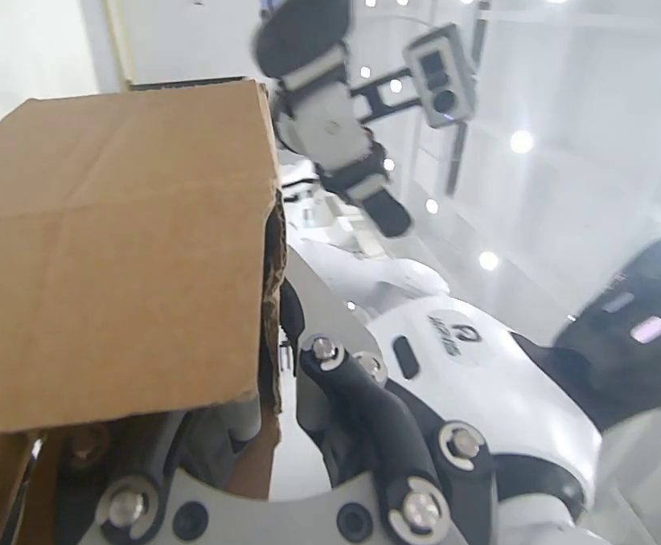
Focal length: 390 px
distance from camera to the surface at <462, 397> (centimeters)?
I'd say 44.2 centimeters.
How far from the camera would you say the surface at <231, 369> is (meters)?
Around 0.059 meters.
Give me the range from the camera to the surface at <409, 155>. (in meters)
About 6.573 meters.
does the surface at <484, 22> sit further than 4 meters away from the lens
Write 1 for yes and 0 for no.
1
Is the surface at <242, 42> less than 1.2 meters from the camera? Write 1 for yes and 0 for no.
0
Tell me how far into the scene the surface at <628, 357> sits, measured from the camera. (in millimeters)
The camera is 509 millimeters from the surface at <628, 357>.
